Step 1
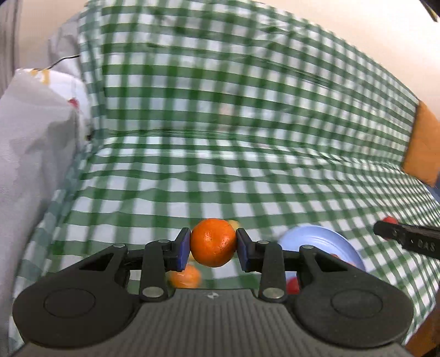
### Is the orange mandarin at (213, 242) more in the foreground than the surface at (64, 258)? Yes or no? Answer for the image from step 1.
yes

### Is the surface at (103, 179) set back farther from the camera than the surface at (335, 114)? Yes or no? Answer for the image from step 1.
no

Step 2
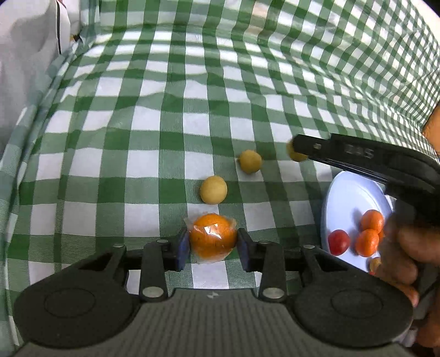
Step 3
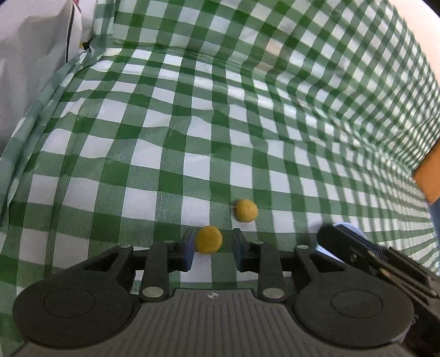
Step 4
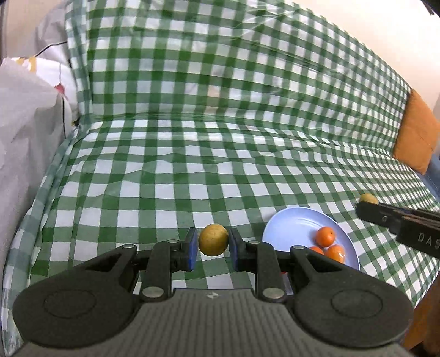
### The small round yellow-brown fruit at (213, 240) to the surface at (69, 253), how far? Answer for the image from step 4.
approximately 9.0 inches

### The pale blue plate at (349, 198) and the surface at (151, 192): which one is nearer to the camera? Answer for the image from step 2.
the surface at (151, 192)

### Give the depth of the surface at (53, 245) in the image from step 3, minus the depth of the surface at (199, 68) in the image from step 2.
-5.9 inches

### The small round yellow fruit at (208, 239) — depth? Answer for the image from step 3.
approximately 7.5 inches

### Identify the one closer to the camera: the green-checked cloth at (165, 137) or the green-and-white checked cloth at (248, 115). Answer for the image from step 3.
the green-checked cloth

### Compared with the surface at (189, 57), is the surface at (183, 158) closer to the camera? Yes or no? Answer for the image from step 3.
yes

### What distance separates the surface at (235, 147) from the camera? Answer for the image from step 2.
approximately 9.7 inches

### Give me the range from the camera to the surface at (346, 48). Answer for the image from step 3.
approximately 13.0 inches

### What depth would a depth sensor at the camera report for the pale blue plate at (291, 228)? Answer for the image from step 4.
approximately 13.4 inches

